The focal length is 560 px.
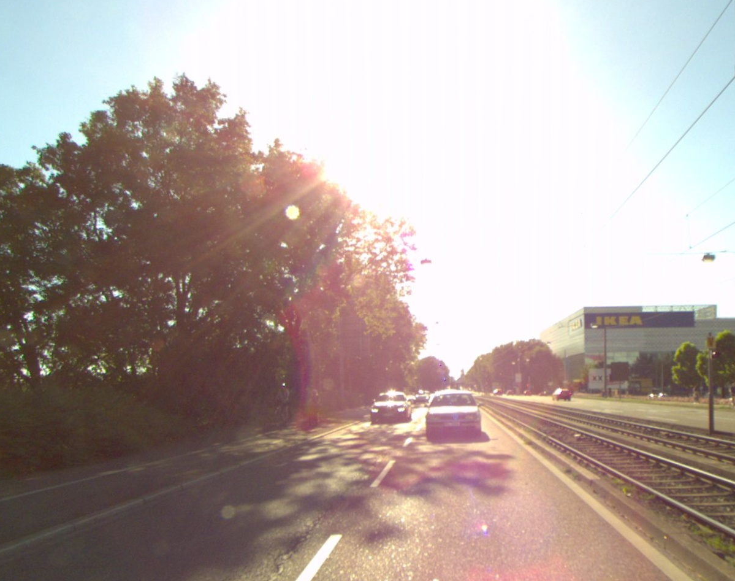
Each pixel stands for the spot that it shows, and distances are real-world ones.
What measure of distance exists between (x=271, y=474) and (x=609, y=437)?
37.2 feet

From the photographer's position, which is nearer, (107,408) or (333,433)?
(107,408)

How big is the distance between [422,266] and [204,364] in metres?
13.5

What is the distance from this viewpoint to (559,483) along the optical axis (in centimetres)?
825

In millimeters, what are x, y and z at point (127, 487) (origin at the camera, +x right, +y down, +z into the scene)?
(-4141, 3501, 10075)

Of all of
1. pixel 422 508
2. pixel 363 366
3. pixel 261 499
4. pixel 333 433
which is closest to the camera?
pixel 422 508

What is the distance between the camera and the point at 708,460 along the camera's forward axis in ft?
37.8

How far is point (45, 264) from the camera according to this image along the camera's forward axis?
1929 centimetres

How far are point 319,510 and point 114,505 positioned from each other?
3.20m

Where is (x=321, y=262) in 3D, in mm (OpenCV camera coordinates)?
(-1515, -906, 21898)

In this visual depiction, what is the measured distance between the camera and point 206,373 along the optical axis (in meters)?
20.6

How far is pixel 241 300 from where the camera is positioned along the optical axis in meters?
21.7

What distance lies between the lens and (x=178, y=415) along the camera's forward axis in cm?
1987

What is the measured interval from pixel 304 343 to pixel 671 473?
29003 mm

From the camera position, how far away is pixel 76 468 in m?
13.0

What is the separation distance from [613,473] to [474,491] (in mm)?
4153

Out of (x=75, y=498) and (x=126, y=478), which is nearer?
(x=75, y=498)

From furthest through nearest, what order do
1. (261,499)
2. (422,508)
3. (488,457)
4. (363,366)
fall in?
(363,366), (488,457), (261,499), (422,508)

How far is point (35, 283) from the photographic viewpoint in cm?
2277

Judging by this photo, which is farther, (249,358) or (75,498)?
(249,358)

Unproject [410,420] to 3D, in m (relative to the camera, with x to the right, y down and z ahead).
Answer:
(2.30, 6.58, 27.57)

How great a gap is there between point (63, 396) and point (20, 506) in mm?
6855

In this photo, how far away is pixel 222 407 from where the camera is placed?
71.2ft
